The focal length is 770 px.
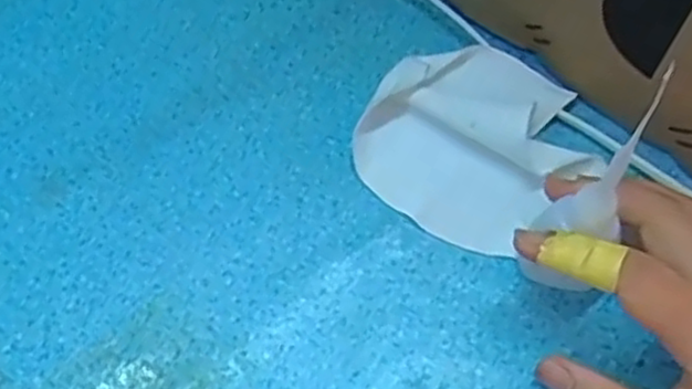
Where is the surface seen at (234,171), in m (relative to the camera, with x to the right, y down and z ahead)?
(-0.053, -0.011, 0.366)

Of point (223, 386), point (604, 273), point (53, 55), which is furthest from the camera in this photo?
point (53, 55)

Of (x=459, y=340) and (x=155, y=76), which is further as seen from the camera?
(x=155, y=76)

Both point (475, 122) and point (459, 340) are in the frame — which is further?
point (475, 122)

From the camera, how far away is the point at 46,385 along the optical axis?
312 millimetres

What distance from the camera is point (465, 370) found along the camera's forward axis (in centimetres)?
32.3

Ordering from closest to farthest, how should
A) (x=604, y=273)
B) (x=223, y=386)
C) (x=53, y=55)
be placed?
(x=604, y=273), (x=223, y=386), (x=53, y=55)

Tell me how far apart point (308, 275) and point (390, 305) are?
0.122 feet

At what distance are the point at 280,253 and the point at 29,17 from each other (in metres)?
0.20

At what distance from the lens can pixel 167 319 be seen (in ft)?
1.08

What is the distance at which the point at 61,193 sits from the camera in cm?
35.6

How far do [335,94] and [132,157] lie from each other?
0.348 feet

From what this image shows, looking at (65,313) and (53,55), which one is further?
(53,55)

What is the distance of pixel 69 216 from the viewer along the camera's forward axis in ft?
1.15

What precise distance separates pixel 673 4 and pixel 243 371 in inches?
8.82

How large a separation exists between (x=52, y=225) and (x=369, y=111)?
159mm

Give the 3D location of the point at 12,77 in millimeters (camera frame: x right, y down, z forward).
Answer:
(-176, -61, 392)

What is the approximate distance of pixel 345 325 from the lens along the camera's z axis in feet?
1.08

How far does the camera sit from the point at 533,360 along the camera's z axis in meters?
0.33

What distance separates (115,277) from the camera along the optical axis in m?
0.34

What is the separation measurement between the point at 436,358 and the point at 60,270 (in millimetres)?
167

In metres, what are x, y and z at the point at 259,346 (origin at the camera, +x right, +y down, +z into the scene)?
(-0.037, 0.063, 0.324)

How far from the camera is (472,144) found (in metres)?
0.36
